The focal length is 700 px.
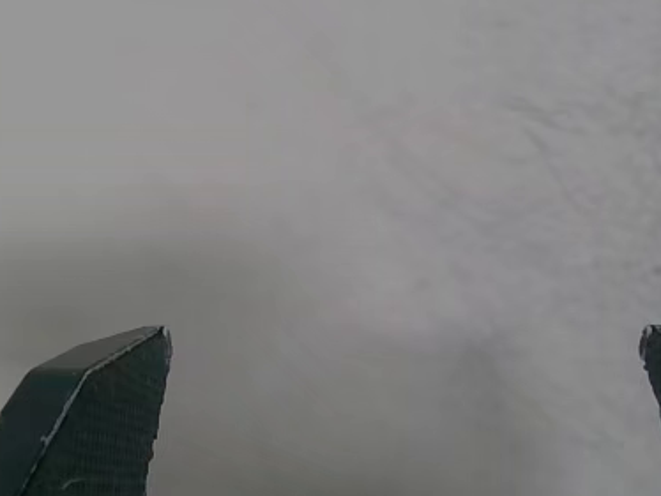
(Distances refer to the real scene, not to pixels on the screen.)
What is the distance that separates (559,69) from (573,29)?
21 millimetres

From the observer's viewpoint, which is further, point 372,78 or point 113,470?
point 372,78

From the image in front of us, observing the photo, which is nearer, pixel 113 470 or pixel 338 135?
pixel 113 470

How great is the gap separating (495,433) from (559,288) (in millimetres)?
41

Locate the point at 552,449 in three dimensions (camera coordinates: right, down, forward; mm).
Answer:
(45, 41, 137)

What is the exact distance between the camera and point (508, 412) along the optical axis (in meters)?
0.142

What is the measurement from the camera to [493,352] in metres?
0.150

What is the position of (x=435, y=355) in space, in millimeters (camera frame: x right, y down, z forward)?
(23, 23, 149)

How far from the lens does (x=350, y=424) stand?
0.140 m

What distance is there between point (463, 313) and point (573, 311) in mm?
26

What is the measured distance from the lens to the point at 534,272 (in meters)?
0.164

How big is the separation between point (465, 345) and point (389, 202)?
43mm

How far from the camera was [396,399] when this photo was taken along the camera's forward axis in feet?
0.469

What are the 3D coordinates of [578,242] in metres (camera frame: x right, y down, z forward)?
(0.061, -0.001, 0.170)

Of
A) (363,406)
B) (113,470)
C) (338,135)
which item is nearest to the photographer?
(113,470)

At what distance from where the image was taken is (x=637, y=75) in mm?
207

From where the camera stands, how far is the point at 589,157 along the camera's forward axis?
0.615 ft

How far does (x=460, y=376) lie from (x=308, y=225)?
53 mm

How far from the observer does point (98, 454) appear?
0.244 feet

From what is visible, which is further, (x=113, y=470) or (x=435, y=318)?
(x=435, y=318)

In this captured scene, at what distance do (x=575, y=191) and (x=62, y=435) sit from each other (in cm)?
14.8

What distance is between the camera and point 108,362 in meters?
0.081

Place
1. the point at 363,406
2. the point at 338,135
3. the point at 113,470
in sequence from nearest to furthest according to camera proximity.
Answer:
the point at 113,470
the point at 363,406
the point at 338,135
